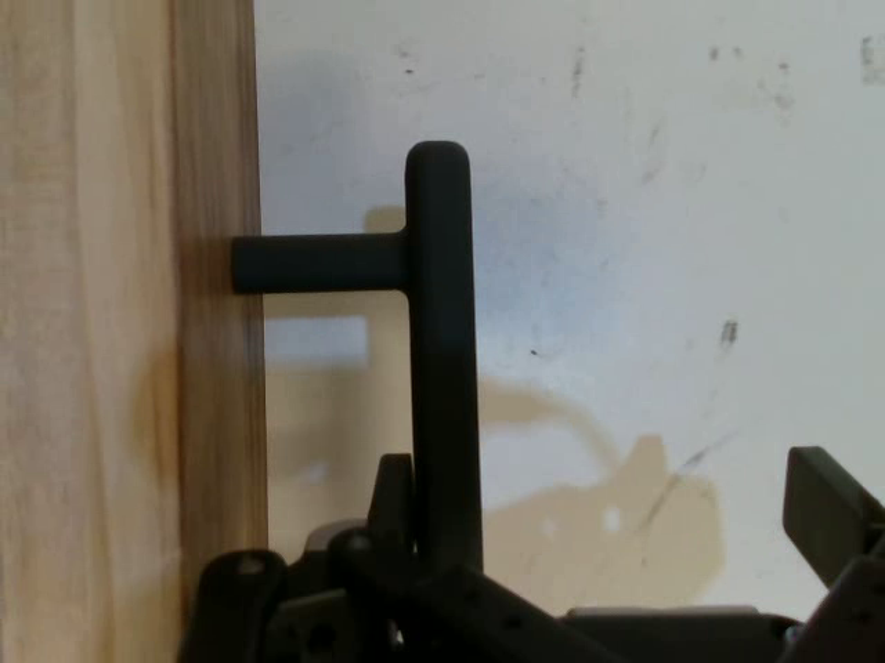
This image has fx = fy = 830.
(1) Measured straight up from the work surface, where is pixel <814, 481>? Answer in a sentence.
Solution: It's 105 mm up.
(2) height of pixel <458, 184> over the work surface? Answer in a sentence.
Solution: Its height is 70 mm.
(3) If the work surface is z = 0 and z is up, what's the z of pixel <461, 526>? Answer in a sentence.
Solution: Its height is 73 mm.
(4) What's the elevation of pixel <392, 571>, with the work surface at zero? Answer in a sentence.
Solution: It's 142 mm up.
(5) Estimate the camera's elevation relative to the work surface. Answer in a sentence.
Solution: It's 263 mm up.
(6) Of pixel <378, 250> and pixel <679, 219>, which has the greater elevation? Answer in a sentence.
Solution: Pixel <378, 250> is higher.
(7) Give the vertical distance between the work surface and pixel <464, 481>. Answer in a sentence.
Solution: Its height is 73 mm.
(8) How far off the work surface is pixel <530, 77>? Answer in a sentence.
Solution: Its height is 0 mm.
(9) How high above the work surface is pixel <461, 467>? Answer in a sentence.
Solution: Its height is 73 mm.
